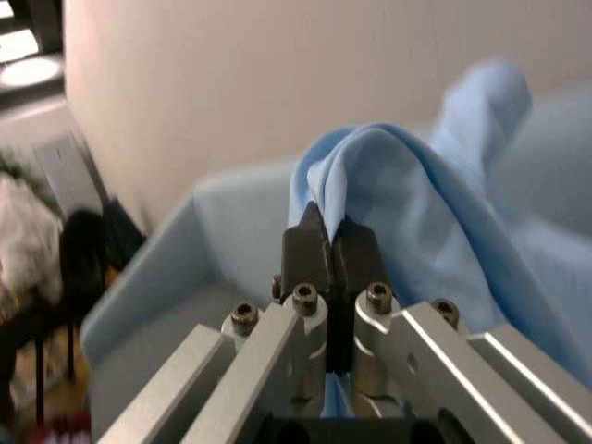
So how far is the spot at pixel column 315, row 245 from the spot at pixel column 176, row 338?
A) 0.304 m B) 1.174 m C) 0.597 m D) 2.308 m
B
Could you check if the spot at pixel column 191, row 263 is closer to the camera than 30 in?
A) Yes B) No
B
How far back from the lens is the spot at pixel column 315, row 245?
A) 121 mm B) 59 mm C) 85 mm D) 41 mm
A
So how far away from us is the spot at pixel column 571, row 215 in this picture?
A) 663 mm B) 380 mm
B
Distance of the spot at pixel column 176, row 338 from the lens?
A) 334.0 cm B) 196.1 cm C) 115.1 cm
C
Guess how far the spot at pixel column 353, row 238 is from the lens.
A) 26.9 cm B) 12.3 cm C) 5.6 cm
B
